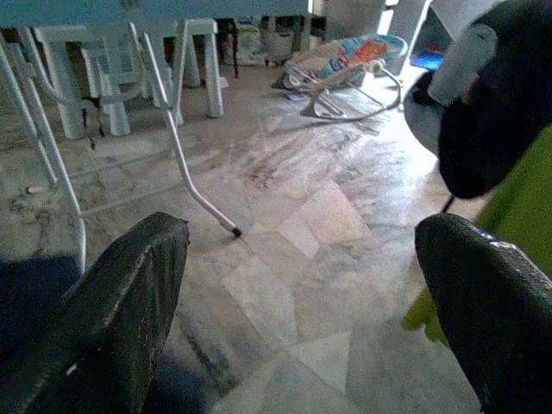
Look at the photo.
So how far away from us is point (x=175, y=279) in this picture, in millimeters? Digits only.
93
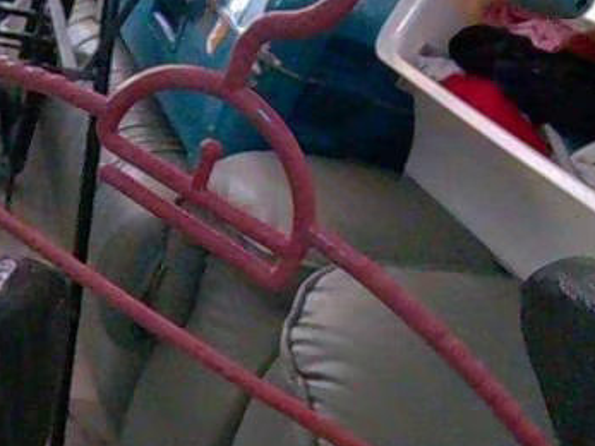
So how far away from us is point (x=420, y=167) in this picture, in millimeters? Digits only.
758
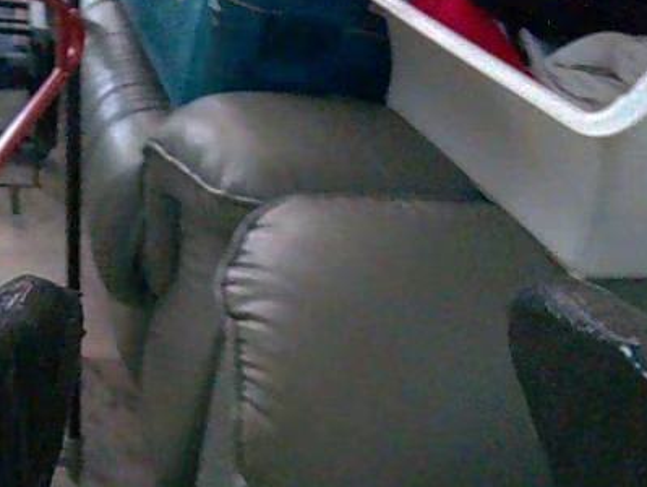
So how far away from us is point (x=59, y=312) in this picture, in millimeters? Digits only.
87
